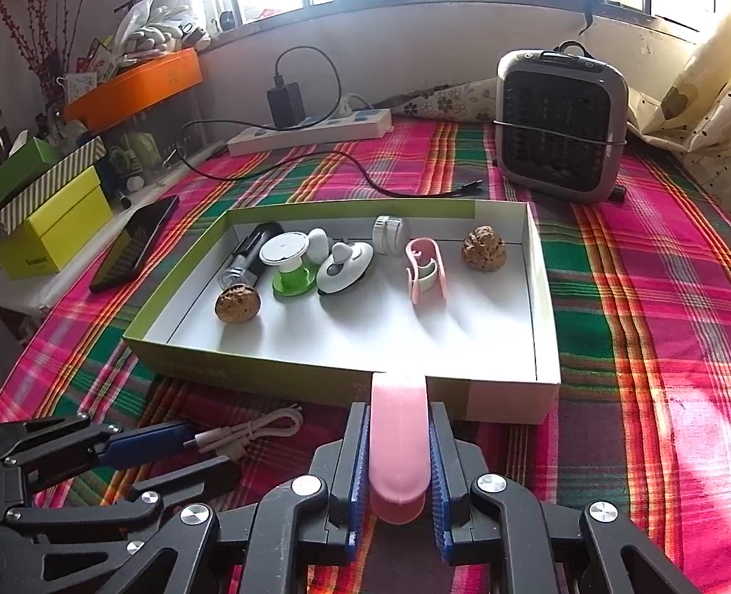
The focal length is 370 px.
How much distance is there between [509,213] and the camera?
0.232 metres

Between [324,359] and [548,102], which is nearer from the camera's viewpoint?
[324,359]

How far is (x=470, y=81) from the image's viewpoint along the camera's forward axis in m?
0.485

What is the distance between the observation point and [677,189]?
29.8cm

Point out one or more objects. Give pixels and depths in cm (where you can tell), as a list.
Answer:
- bundled grey USB cable (254, 430)
- pink case (398, 446): 9.8 cm
- shallow green-sided box (158, 355): 19.0 cm

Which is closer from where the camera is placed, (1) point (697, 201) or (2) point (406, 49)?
(1) point (697, 201)

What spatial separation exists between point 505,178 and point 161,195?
496mm

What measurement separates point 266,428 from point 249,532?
11.1 cm

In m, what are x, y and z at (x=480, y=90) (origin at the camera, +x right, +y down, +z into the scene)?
(0.153, -0.291, 0.437)

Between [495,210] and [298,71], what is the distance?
502 mm

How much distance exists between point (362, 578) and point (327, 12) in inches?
26.83

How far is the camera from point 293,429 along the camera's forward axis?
170mm

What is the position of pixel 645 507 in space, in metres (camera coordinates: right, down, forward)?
(0.121, 0.091, 0.105)

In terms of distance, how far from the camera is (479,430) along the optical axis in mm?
155

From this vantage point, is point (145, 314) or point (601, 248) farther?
point (601, 248)

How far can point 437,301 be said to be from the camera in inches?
8.56

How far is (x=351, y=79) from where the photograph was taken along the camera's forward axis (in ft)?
1.757

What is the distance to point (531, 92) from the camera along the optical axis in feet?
0.813
